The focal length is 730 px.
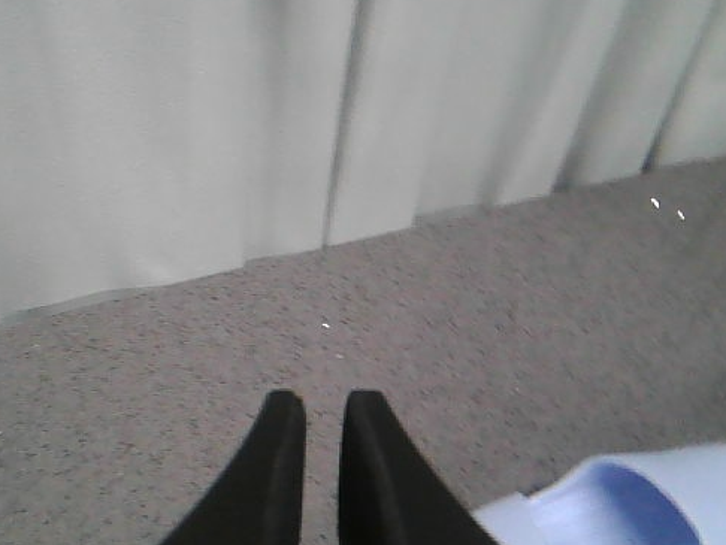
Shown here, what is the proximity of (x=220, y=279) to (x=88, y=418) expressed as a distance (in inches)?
6.05

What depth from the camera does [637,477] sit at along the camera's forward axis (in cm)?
40.9

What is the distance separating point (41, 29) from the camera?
1.270ft

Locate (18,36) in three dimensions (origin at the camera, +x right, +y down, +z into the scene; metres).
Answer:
(-0.184, -0.126, 0.383)

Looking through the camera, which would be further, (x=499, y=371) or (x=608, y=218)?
(x=608, y=218)

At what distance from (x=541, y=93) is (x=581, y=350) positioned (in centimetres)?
22.0

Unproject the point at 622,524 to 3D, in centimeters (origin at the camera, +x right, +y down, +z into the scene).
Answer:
(14.2, 13.8, 42.5)

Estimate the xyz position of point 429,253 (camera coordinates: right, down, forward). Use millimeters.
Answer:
(58, -17, 652)

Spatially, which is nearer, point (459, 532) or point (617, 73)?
point (459, 532)

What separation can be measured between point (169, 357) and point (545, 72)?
386 mm

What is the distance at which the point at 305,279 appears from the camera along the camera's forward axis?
597 millimetres

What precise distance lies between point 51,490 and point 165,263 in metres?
0.176

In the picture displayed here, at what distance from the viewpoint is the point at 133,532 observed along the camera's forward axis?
1.376ft

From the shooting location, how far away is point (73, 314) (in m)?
0.526

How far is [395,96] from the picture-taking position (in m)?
0.539

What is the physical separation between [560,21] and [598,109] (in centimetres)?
13.9

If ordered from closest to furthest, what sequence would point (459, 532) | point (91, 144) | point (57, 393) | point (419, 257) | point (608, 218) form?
1. point (459, 532)
2. point (91, 144)
3. point (57, 393)
4. point (419, 257)
5. point (608, 218)

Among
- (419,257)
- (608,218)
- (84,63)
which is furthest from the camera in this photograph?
(608,218)

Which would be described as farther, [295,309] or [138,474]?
[295,309]

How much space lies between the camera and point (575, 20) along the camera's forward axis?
59.9cm

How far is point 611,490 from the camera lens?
426 mm

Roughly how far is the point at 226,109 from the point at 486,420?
0.277 m

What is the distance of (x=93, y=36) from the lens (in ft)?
1.323
